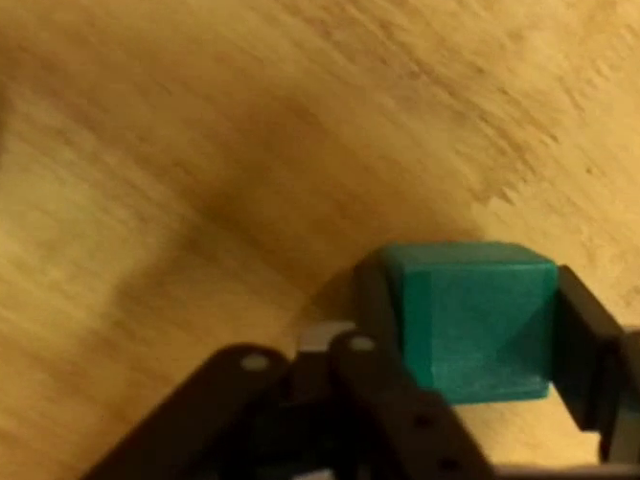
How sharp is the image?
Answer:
Somewhat blurry
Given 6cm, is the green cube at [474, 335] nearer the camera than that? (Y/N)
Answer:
N.
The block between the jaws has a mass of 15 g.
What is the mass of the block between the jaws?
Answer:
15 g
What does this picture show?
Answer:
It shows a black gripper with a green block between its fingers, seen against a wooden surface.
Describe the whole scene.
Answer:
A dark gripper holds a teal-green block between its jaws, near the lower right of the view. Behind it is a light wooden surface with visible grain. A soft shadow falls across the wood.
